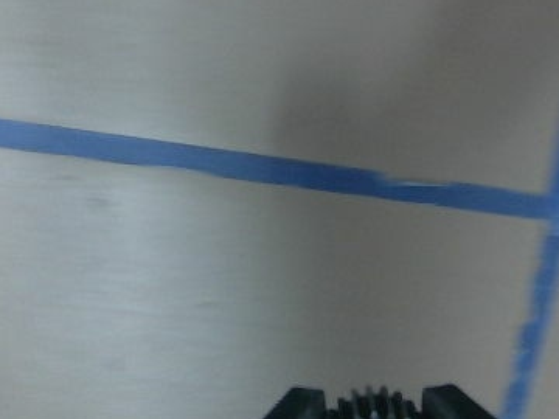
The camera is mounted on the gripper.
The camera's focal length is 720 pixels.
**Question:** If you stretched a string from pixel 410,14 straight to pixel 284,55, how long would it be? No need to be exact.
**Answer:** 42 millimetres

**Question:** At what distance from the camera does pixel 410,14 appear? No need to be exact.
**Answer:** 225 millimetres

**Question:** Do you think pixel 128,314 or pixel 284,55 is closer to the camera?
**Answer:** pixel 284,55

**Question:** Using depth, how far is pixel 207,283 from pixel 128,314? No need to be exact.
**Answer:** 32 millimetres

**Question:** Looking at this photo, what's the depth of pixel 59,34? No need to be exact.
**Answer:** 231 millimetres

